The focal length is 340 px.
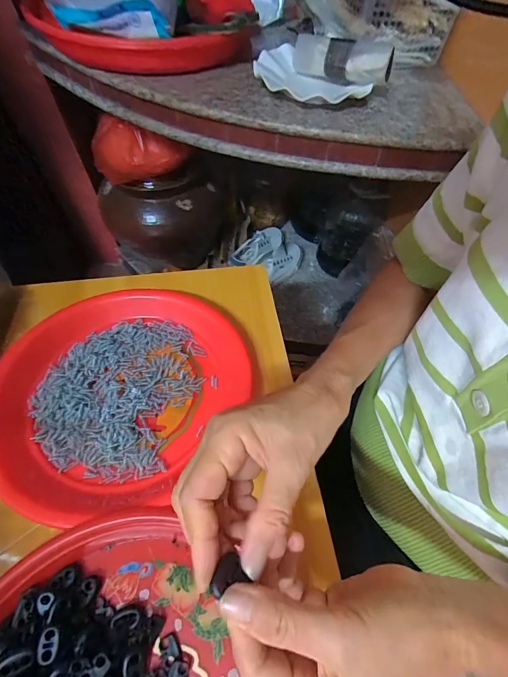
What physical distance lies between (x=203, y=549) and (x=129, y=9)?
0.644 m

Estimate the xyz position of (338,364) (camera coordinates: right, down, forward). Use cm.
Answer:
(6.4, 1.9, 25.1)

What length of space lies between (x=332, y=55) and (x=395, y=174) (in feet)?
0.630

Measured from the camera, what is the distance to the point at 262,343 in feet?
1.325

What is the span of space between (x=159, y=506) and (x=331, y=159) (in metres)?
0.493

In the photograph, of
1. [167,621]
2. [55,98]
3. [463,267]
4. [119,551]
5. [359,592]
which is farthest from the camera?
[55,98]

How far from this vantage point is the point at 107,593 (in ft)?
0.858

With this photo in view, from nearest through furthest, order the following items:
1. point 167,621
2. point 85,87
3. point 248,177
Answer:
point 167,621 < point 85,87 < point 248,177

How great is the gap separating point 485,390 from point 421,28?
2.153ft

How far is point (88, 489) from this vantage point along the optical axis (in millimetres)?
301

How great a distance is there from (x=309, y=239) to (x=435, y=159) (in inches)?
25.60

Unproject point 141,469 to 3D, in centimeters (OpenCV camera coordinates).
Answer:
(-9.5, 11.4, 30.7)

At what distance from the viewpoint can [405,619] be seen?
16.6cm

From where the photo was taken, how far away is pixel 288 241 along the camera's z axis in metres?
1.085

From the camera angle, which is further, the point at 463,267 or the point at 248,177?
the point at 248,177

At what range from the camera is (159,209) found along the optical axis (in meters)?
0.823

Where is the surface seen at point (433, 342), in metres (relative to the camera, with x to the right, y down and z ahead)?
(0.144, 0.003, 0.260)

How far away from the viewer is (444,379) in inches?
10.21

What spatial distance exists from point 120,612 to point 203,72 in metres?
0.670

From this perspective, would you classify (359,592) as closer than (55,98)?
Yes

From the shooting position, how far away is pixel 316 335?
0.920 m

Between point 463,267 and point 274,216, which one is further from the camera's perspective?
point 274,216

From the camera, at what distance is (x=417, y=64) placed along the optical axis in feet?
1.924
